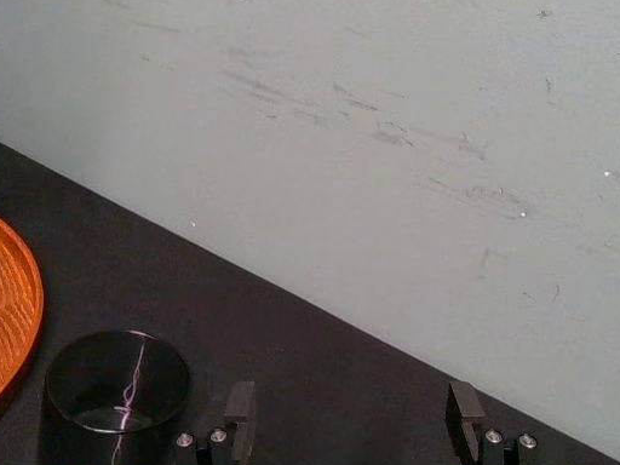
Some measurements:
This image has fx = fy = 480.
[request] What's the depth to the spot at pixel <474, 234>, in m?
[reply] 0.380 m
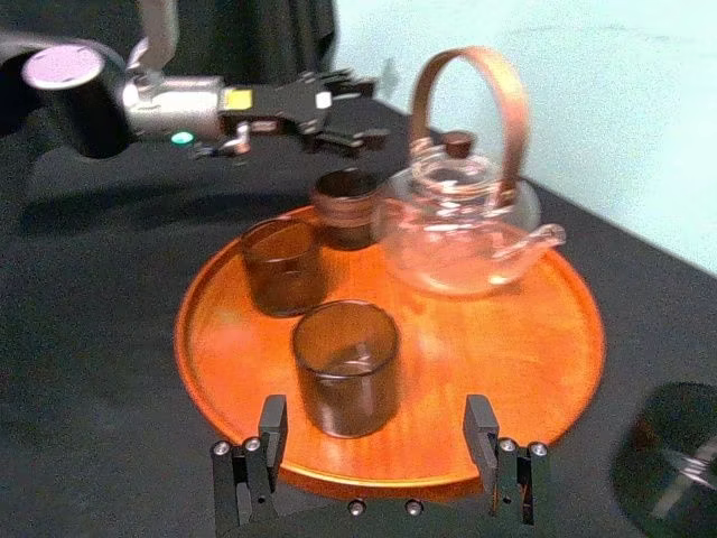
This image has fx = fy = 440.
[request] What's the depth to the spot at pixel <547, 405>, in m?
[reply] 0.284 m
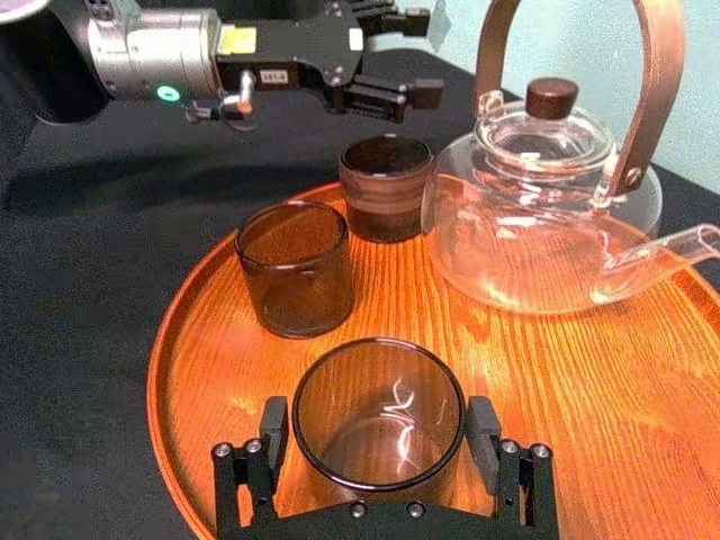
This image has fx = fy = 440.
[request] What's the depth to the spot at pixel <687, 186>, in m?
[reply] 0.378 m
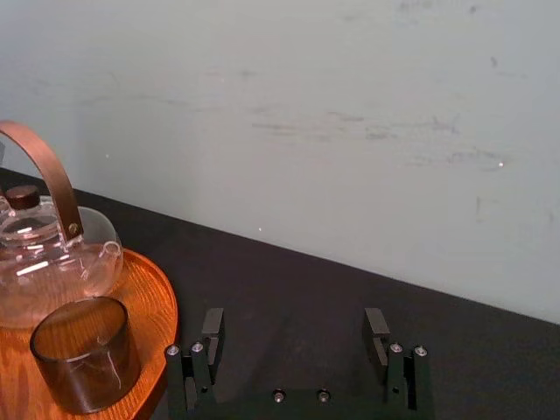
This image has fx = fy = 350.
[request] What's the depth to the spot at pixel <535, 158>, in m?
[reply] 0.316 m
